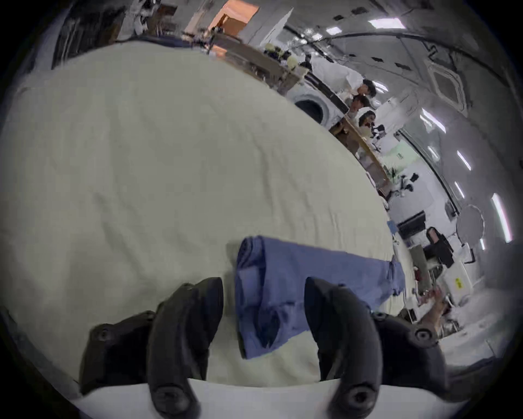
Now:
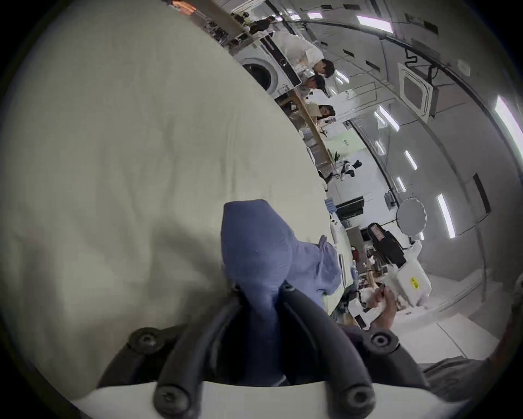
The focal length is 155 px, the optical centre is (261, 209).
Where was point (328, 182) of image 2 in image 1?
[388, 200]
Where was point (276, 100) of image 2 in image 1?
[331, 129]
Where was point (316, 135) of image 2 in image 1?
[370, 154]
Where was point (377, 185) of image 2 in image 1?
[436, 196]
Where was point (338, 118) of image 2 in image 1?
[388, 130]
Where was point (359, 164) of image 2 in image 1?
[416, 176]
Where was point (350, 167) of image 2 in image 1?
[408, 181]
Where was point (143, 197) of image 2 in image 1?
[310, 241]
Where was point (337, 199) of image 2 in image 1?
[399, 217]
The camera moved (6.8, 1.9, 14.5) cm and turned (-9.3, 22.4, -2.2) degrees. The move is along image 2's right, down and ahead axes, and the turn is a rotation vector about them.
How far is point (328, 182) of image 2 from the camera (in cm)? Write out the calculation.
Same point in image 1: (388, 200)
Lens distortion: too large to triangulate
Depth by eye: about 423.8 cm
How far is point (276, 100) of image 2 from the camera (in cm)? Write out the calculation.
Same point in image 1: (331, 129)
Lens distortion: too large to triangulate
Depth by eye: about 135.3 cm
